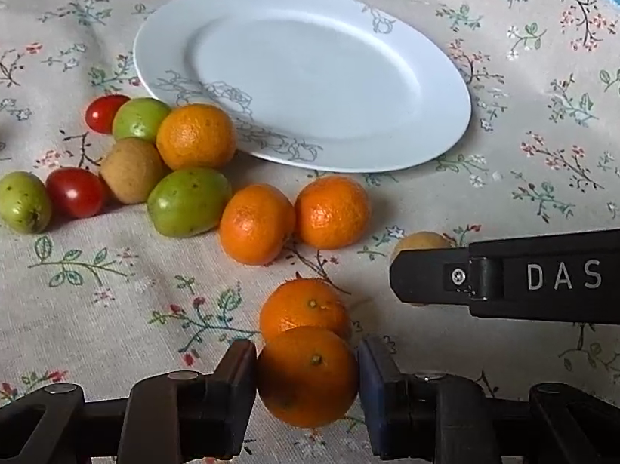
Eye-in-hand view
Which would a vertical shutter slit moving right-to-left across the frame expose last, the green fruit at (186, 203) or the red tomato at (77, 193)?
the red tomato
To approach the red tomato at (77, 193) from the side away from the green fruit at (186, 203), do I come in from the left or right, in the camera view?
left
